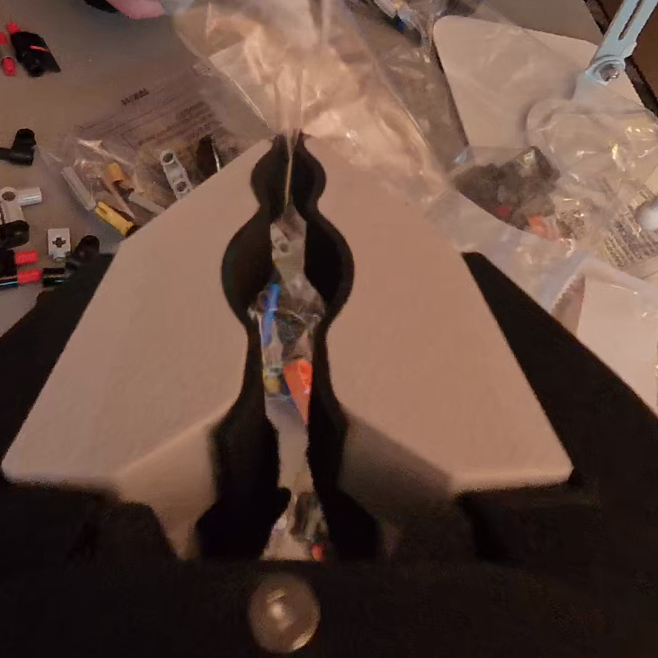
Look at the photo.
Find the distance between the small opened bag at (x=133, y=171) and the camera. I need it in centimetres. 25.0
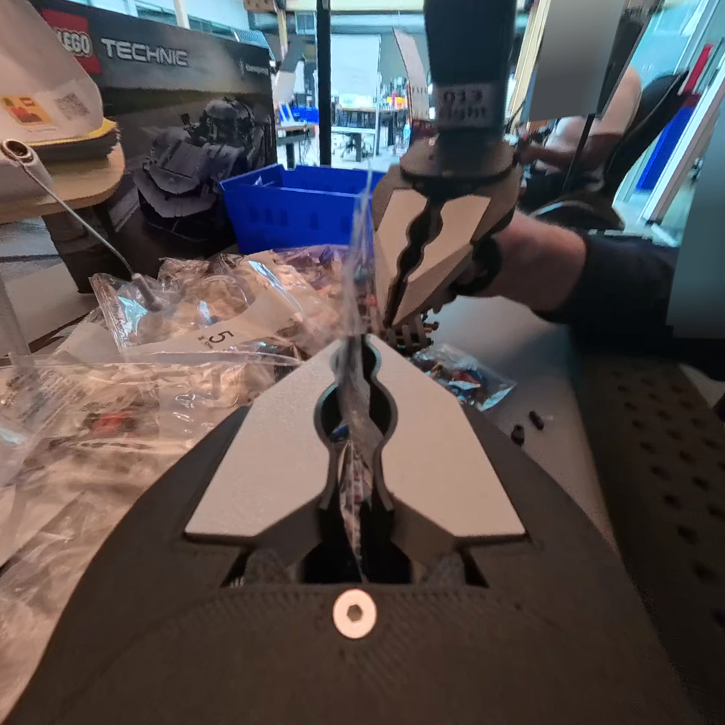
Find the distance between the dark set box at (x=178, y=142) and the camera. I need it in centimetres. 44.7
